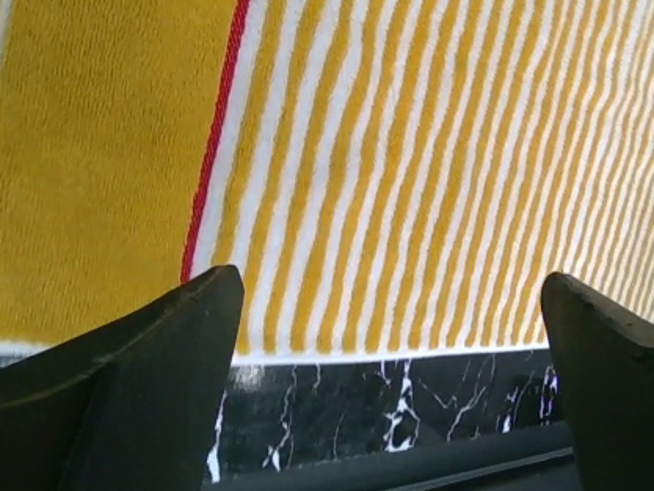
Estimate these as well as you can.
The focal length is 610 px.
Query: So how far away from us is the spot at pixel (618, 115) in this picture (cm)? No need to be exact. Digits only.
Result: 40
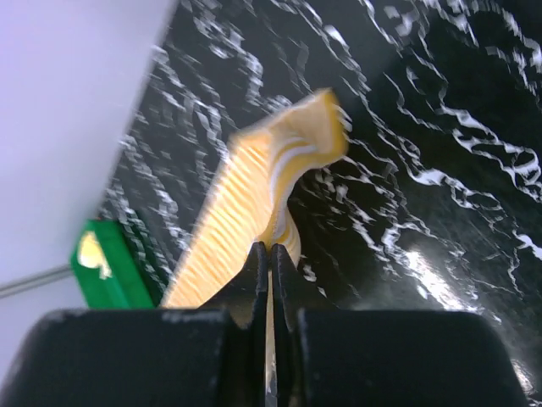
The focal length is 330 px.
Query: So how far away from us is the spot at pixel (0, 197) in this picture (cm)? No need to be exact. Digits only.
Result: 64
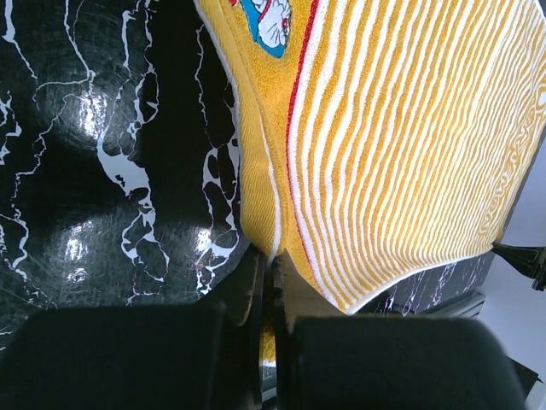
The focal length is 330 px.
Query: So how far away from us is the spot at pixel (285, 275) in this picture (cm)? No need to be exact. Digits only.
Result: 11
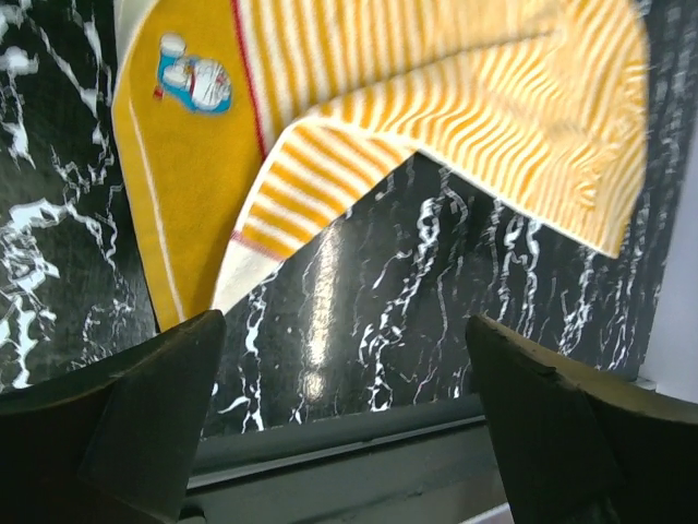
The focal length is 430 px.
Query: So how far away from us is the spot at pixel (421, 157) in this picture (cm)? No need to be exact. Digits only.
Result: 38
